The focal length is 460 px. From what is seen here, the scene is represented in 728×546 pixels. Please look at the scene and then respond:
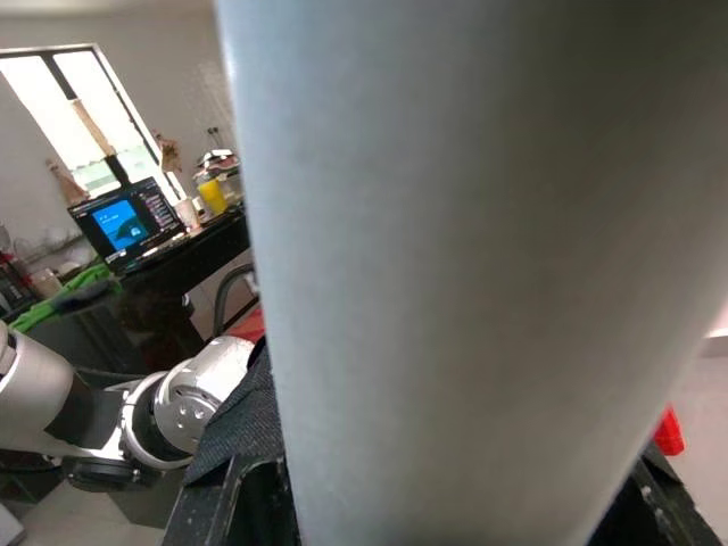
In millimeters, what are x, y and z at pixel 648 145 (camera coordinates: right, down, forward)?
(23, -10, 37)

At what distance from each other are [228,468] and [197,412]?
242 millimetres

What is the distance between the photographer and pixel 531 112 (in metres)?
0.036

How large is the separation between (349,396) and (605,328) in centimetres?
2.7

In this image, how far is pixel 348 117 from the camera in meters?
0.037

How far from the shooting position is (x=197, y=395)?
0.284 m

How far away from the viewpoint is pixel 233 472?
6.2 centimetres

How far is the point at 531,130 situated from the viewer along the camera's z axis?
37 mm

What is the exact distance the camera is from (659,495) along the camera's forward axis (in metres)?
0.064

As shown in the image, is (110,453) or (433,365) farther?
(110,453)

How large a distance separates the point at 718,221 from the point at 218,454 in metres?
0.064

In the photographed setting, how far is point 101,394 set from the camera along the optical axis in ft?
1.083

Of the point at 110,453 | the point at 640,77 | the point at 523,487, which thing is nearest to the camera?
the point at 640,77

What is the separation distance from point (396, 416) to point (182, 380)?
27.3 centimetres

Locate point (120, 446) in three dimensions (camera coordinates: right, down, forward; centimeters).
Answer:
(-16.3, 11.8, 30.7)

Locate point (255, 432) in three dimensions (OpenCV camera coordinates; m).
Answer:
(-0.016, 0.024, 0.067)

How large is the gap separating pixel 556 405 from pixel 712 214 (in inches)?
0.87

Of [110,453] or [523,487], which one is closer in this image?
[523,487]

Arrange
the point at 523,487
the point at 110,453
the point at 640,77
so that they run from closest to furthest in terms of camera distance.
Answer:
1. the point at 640,77
2. the point at 523,487
3. the point at 110,453

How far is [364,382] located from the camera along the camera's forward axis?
0.165 feet

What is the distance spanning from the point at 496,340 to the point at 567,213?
0.013 m

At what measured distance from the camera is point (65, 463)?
311 mm

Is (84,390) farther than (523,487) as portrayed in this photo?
Yes
